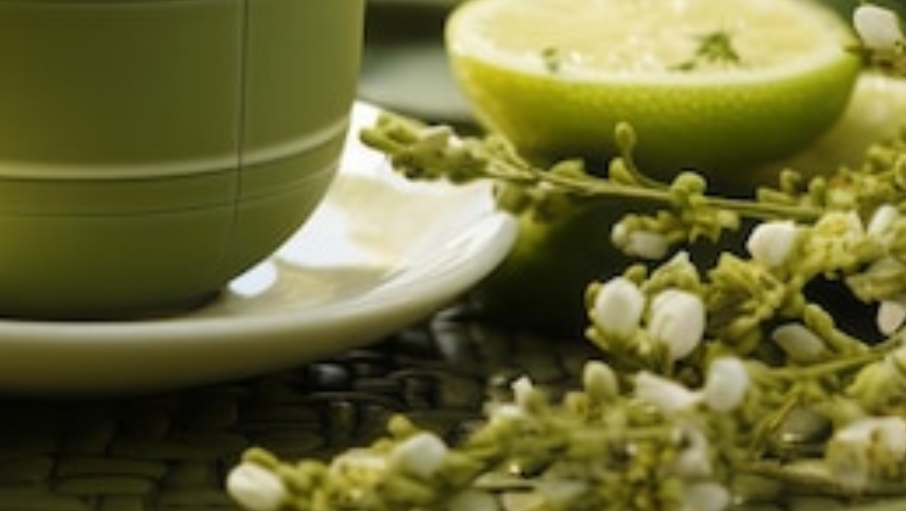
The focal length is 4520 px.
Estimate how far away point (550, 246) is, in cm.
66.1
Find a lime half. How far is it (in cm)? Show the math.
Location: (652, 68)
Opposite edges: (449, 57), (855, 82)
Apparent size = sqrt((855 - 449)^2 + (82 - 57)^2) = 407 px
Actual size ≈ 6.0 cm
Depth = focal length * actual size / apparent size = 4520 * 6.0 / 407 = 66.6 cm
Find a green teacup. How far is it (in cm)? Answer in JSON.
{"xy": [36, 47], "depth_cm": 60.6}
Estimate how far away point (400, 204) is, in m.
0.688
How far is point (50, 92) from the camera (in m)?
0.609
